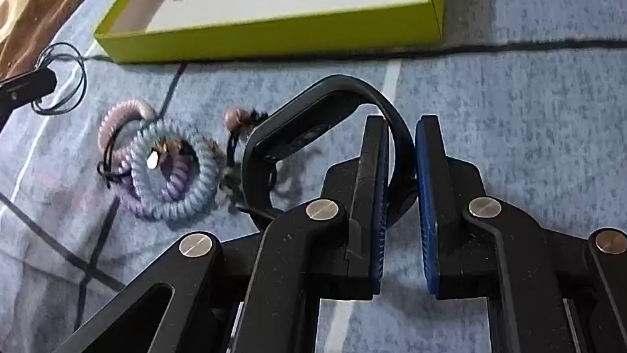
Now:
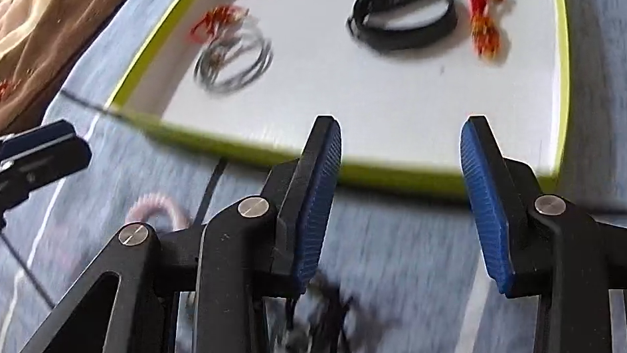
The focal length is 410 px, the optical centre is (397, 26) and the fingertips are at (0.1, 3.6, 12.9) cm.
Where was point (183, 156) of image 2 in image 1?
[151, 70]
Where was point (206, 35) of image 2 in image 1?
out of view
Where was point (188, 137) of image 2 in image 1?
[156, 45]
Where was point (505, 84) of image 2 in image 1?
out of view
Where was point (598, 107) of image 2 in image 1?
out of view
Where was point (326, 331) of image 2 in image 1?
[254, 159]
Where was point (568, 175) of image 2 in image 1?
[453, 25]
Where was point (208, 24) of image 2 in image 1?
out of view
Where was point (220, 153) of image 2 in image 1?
[181, 60]
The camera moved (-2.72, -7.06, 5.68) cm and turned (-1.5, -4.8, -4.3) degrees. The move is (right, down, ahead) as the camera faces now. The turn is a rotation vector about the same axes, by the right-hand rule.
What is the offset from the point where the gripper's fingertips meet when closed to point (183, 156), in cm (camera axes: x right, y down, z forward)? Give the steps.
Same point in image 1: (151, 70)
Lens distortion: too large to triangulate
Depth ≈ 22.6 cm
Right of the camera ≈ -13.6 cm
Down from the camera ≈ 8.3 cm
From the fingertips = (right, down, depth) − fingertips = (-13.6, 8.3, 22.6) − (0.1, 3.6, 12.9) = (-13.7, 4.7, 9.7) cm
Between the fingers? no
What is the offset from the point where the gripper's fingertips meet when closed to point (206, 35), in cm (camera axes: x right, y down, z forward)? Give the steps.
Same point in image 1: out of view, so can't triangulate
Depth ≈ 29.1 cm
Right of the camera ≈ -14.7 cm
Down from the camera ≈ 0.7 cm
From the fingertips = (right, down, depth) − fingertips = (-14.7, 0.7, 29.1) − (0.1, 3.6, 12.9) = (-14.8, -2.9, 16.2) cm
Between the fingers? no
